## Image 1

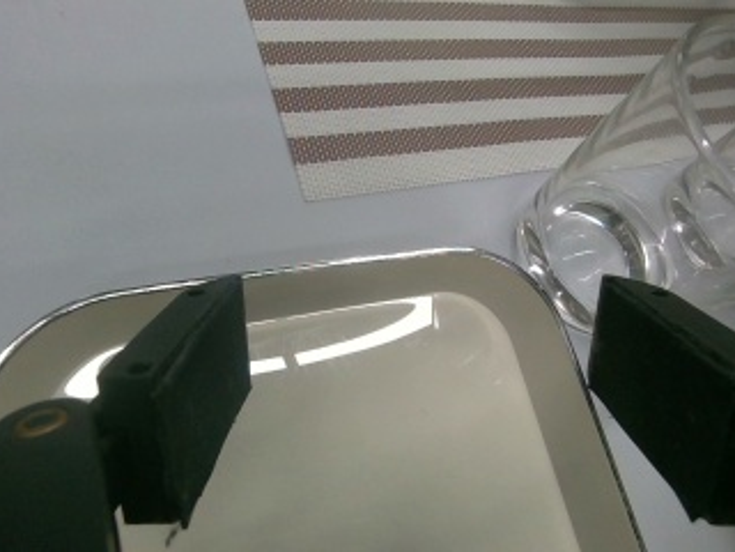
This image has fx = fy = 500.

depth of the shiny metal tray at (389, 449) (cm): 14.7
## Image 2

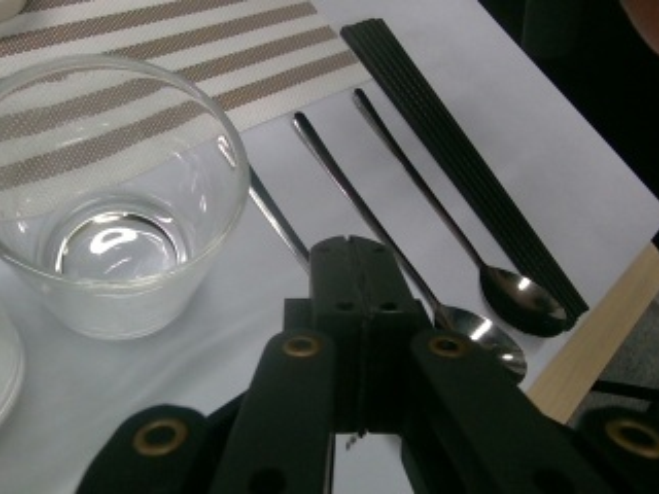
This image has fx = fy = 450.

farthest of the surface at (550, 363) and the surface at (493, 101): surface at (493, 101)
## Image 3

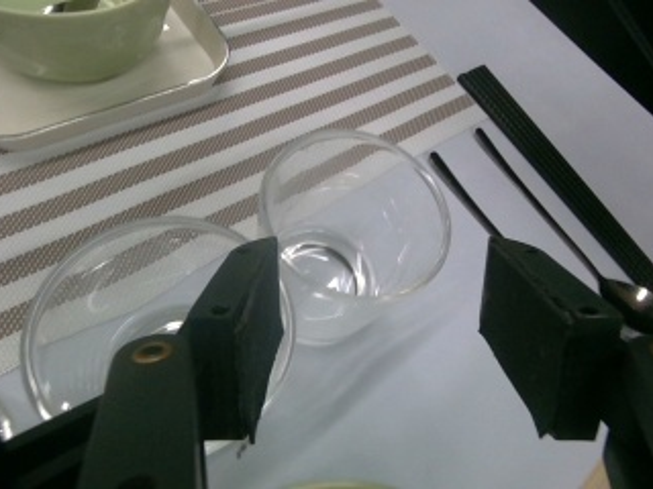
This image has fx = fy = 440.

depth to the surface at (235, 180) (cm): 25.5
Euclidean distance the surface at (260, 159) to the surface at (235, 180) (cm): 2.1
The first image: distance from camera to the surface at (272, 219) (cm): 16.7
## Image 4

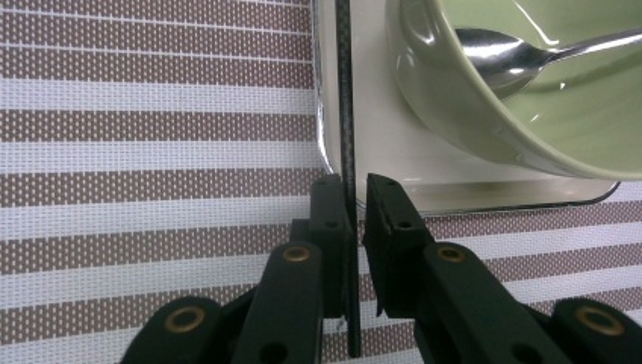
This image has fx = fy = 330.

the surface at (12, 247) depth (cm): 11.1
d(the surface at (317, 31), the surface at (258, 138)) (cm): 4.7
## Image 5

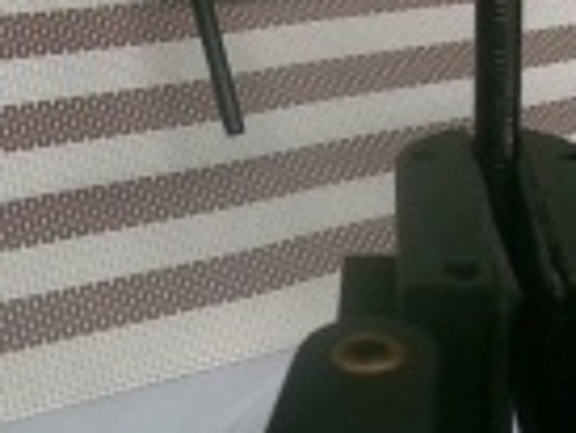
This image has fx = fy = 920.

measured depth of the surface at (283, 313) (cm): 23.2
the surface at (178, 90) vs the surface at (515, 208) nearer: surface at (515, 208)
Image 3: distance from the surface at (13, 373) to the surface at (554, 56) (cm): 45.6
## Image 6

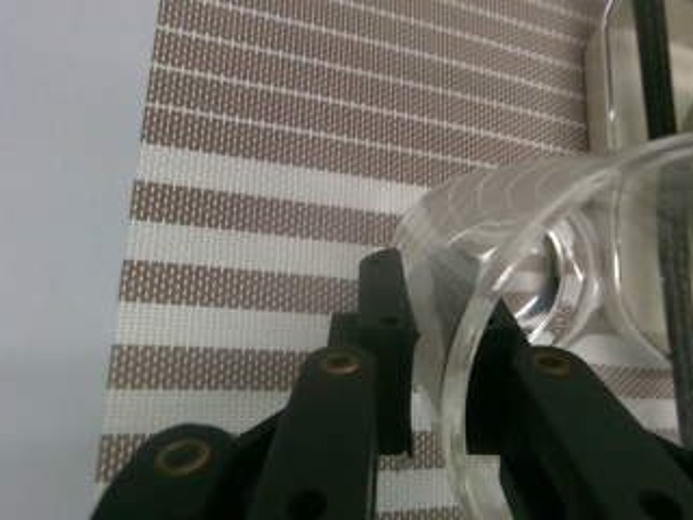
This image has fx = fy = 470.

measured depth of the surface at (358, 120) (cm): 15.7
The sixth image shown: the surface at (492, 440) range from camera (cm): 7.9
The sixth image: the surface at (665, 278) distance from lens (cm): 15.8
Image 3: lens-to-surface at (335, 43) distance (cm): 32.7
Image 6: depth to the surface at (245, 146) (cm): 14.5
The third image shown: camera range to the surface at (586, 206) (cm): 31.5
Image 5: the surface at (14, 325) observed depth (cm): 21.5
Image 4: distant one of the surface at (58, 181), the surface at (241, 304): surface at (58, 181)
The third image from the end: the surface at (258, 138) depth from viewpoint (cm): 13.4
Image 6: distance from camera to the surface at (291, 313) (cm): 14.0
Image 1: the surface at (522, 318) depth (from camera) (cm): 15.9
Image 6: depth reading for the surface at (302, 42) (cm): 15.6
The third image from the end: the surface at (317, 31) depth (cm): 11.6
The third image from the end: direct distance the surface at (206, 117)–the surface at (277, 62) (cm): 3.8
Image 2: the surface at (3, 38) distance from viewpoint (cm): 20.6
